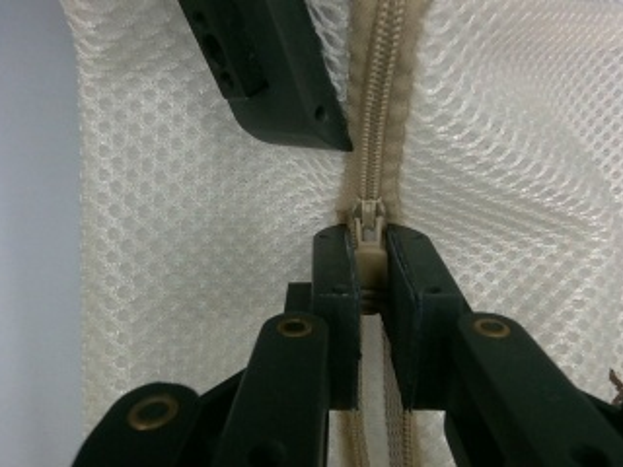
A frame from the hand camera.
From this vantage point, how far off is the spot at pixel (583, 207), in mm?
I'd say 108 millimetres.

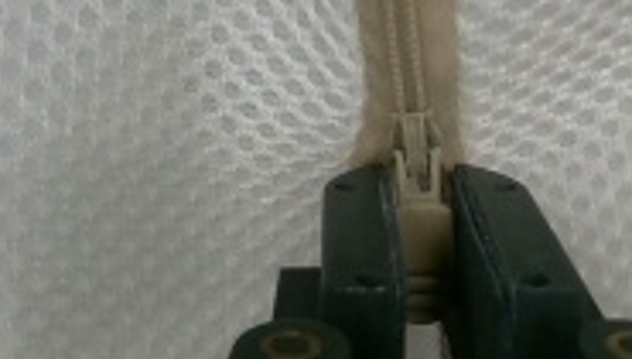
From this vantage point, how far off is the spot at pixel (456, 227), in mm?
I'd say 91 millimetres.

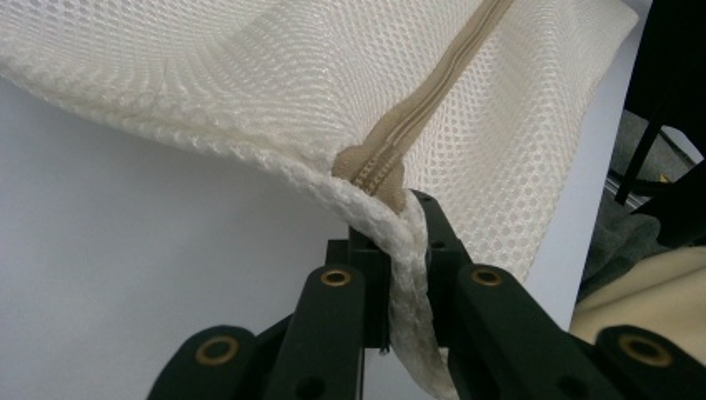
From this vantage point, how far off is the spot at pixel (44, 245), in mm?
I'd say 104 millimetres.

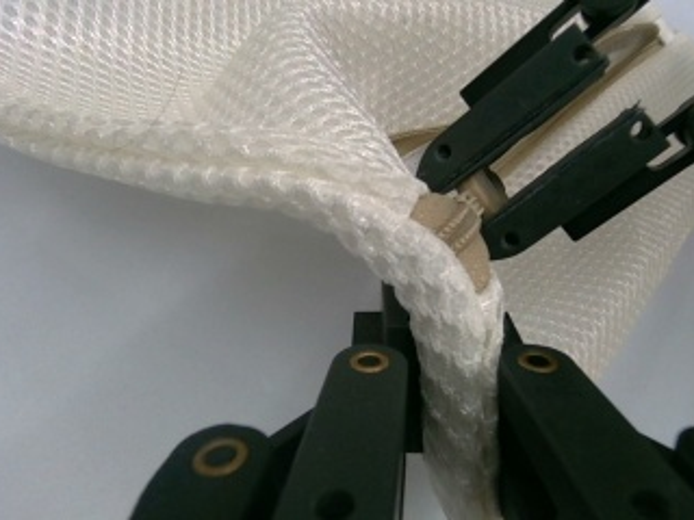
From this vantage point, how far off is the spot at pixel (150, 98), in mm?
I'd say 127 millimetres.

